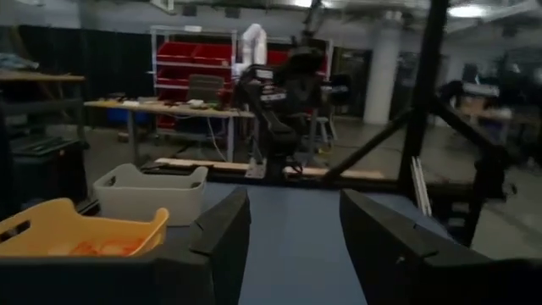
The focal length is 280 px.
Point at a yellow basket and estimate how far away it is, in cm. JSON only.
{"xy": [61, 230], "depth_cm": 43.5}
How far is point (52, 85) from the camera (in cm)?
337.4
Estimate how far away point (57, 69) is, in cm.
388.4
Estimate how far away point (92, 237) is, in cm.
44.7
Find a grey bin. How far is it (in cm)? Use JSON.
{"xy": [134, 193], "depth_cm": 49.6}
